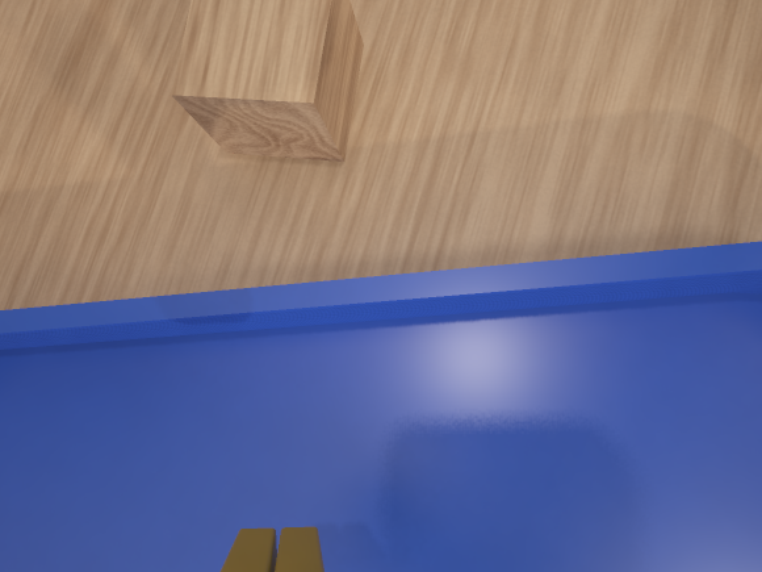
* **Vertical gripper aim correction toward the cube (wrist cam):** up
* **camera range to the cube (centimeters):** 14.2
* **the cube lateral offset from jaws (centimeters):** left by 0.5
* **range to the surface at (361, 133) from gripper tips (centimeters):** 10.9
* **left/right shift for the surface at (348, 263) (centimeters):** right by 1.2
